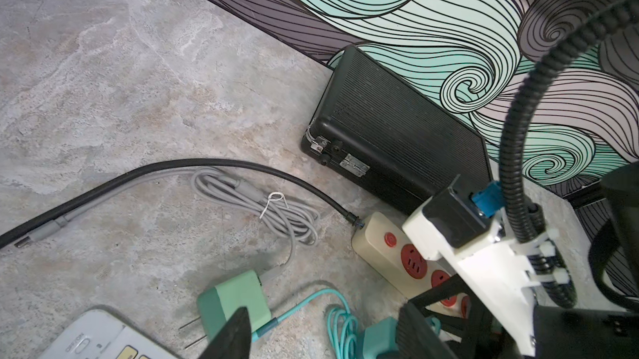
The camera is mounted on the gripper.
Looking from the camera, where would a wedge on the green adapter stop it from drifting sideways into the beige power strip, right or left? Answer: Right.
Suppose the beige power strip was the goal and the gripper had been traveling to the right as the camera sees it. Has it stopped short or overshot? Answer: Stopped short.
